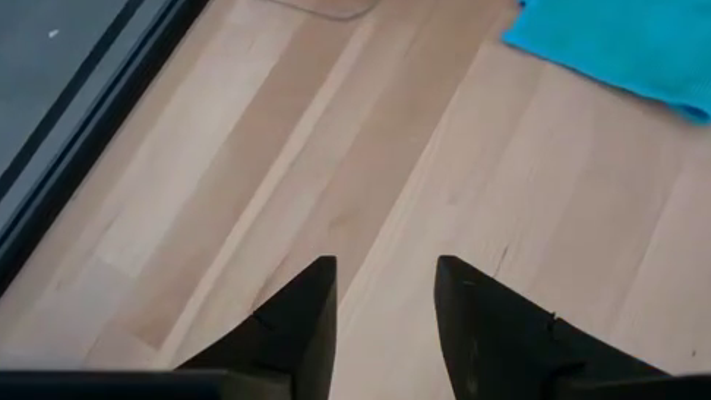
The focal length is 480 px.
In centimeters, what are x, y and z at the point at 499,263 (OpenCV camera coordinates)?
(8.5, 3.7, 28.1)

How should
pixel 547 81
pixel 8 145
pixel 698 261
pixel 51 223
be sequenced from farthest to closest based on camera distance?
pixel 8 145, pixel 51 223, pixel 547 81, pixel 698 261

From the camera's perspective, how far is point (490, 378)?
0.075m

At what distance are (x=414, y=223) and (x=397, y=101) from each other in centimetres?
9.1

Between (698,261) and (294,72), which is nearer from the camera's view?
(698,261)

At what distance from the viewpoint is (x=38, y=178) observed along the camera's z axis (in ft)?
1.186

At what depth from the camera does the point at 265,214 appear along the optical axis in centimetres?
32.8

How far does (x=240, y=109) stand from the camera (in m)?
0.365

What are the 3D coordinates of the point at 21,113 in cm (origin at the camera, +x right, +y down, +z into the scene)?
(-115.3, -29.8, 158.7)

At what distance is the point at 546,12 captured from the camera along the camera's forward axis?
324mm

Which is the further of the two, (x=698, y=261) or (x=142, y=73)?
(x=142, y=73)

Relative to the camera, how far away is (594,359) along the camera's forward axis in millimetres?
63

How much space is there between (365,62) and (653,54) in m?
0.187

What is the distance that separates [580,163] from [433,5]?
162mm

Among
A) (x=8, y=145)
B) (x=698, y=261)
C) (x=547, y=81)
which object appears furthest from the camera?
(x=8, y=145)

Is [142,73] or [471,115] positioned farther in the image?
[142,73]

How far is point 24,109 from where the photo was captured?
1.593m

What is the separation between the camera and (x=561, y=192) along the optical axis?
0.288 m

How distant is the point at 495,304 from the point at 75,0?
6.901ft

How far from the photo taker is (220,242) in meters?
0.328

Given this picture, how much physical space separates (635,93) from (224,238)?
28.0cm

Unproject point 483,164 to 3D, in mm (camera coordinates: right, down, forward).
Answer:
(81, -22, 305)

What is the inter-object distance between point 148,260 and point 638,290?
0.312 metres
